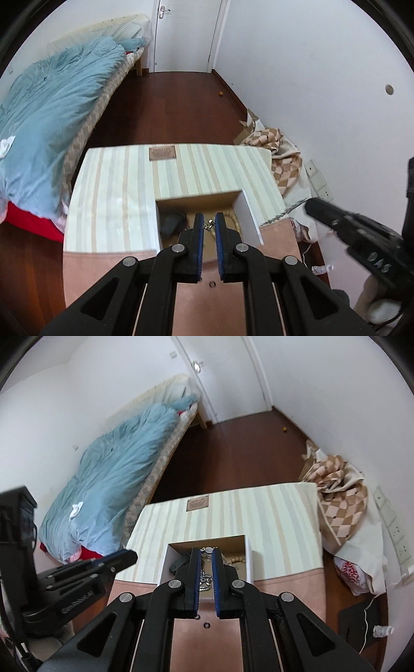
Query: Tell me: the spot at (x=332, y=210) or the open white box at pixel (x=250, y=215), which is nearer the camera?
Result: the spot at (x=332, y=210)
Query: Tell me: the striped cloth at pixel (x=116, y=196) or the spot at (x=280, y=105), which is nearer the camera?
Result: the striped cloth at pixel (x=116, y=196)
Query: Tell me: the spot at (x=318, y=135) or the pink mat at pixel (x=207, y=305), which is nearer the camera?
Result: the pink mat at pixel (x=207, y=305)
